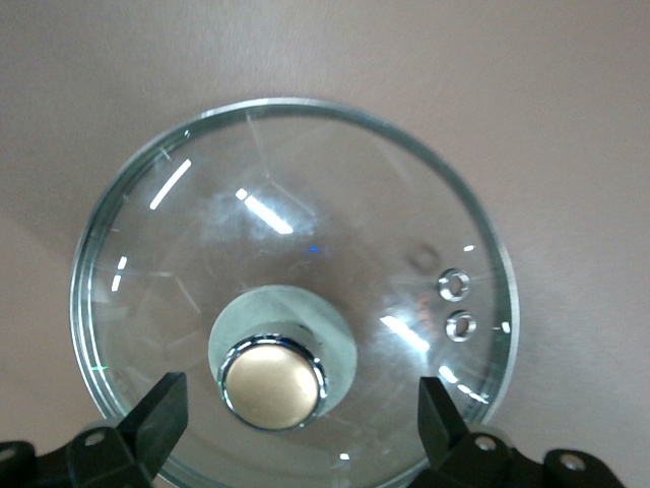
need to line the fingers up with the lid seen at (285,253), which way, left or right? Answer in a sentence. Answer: To line up with the lid, the gripper must shift left.
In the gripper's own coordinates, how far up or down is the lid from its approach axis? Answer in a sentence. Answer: From the hand camera's perspective, the lid is offset from the gripper centerline by 5.5 centimetres up.
